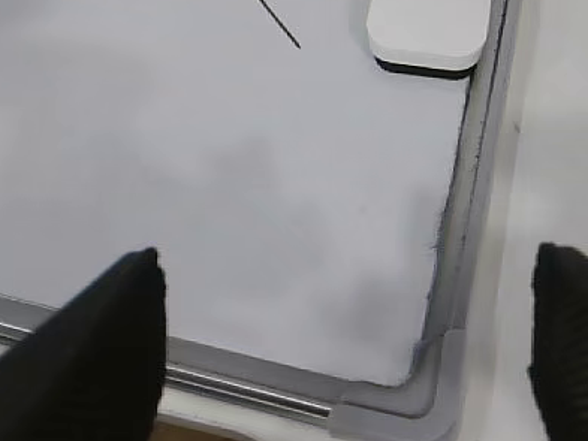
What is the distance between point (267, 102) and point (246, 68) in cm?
2.7

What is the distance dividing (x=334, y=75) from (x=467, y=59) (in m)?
0.070

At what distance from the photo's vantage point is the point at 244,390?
30.1 centimetres

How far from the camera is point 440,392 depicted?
11.46 inches

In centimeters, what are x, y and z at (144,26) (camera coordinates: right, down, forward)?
(-8.4, -10.9, 41.0)

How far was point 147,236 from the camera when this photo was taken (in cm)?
34.4

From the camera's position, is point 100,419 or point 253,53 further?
point 253,53

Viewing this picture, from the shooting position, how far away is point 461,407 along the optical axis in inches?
11.45

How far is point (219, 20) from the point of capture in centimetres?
40.8

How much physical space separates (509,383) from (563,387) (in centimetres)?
20.9

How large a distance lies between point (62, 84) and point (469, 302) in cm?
23.8

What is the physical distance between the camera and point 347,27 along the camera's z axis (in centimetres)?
39.8

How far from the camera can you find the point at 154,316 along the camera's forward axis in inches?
4.62

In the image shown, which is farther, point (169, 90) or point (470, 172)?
point (169, 90)

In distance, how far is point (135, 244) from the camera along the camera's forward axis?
343mm

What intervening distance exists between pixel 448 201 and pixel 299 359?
0.319 ft

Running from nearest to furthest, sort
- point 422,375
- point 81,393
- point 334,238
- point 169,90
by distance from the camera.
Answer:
point 81,393 < point 422,375 < point 334,238 < point 169,90

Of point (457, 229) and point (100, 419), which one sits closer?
point (100, 419)

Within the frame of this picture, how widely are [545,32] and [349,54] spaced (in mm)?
112

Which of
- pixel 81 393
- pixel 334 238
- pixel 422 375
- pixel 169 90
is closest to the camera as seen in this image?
pixel 81 393

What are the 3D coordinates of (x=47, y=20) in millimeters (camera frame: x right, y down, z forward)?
(-139, -113, 418)

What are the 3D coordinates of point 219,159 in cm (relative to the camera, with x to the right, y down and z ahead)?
(-3.7, -3.0, 36.2)

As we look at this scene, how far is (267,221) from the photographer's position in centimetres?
34.2
